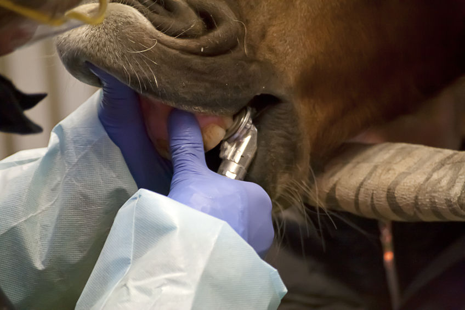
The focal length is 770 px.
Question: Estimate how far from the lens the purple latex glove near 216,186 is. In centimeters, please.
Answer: Roughly 61.5 cm from the viewpoint.

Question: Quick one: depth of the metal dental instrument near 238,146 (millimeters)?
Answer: Roughly 688 mm from the viewpoint.

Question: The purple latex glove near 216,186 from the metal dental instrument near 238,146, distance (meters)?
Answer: Approximately 0.082 m.

